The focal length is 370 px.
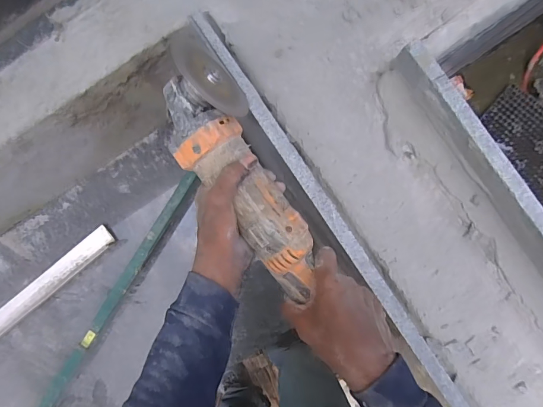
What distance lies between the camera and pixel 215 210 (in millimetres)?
365

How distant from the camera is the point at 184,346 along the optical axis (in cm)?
34.1

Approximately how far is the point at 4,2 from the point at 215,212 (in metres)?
1.68

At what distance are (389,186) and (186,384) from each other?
1.103 ft

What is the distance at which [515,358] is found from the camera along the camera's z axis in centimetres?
49.4

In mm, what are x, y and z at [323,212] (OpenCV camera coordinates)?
(59, 9, 430)

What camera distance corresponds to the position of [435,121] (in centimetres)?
47.3

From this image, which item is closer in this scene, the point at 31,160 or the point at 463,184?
the point at 463,184

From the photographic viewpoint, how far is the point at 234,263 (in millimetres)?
386

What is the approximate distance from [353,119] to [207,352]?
338 mm

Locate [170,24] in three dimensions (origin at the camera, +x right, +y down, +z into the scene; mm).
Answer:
(-140, -250, 489)

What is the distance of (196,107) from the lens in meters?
0.38

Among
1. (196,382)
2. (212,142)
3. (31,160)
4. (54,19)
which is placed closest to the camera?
(196,382)

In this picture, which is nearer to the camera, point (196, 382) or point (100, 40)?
point (196, 382)

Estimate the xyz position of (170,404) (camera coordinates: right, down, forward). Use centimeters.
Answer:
(-8.9, 17.7, 32.4)

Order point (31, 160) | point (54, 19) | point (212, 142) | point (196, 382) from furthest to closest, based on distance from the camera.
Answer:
point (31, 160), point (54, 19), point (212, 142), point (196, 382)

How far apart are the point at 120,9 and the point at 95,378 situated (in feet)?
2.35

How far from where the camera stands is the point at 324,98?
1.608 feet

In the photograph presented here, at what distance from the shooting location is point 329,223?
43.0 cm

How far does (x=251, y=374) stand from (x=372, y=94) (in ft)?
3.38

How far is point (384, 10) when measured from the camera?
1.625ft

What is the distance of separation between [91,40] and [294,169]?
0.34m

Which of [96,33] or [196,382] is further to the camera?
[96,33]
